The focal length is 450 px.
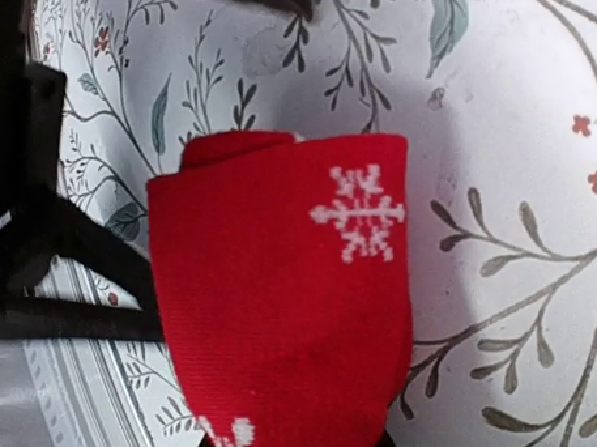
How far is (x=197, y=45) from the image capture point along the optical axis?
13.8cm

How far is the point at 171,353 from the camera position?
0.072 m

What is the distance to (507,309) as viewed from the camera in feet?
0.257

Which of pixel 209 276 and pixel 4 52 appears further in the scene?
pixel 4 52

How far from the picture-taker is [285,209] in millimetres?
71

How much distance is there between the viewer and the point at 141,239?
15.7cm

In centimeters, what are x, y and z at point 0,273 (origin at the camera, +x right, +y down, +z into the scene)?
(-9.0, 1.6, 11.4)

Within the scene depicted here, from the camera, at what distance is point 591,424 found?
0.217 feet

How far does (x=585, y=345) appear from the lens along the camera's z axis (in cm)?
6.8

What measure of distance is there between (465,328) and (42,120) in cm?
13.6

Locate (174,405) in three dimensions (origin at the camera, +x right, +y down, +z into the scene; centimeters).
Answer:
(-4.4, 6.5, 14.6)

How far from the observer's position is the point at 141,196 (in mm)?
156

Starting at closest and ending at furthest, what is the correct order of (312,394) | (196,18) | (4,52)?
(312,394) → (4,52) → (196,18)

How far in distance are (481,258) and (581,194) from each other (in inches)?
0.91

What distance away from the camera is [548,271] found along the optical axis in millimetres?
73

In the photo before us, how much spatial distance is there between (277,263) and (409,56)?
5.5cm

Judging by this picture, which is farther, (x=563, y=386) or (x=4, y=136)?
(x=4, y=136)

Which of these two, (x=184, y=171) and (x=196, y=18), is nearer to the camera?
(x=184, y=171)

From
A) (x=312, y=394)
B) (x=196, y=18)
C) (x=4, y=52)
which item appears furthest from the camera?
(x=196, y=18)

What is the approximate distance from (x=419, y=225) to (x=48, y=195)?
0.429ft

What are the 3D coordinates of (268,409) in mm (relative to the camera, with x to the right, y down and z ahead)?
(-5, 29, 66)

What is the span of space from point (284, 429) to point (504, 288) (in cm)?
4.8
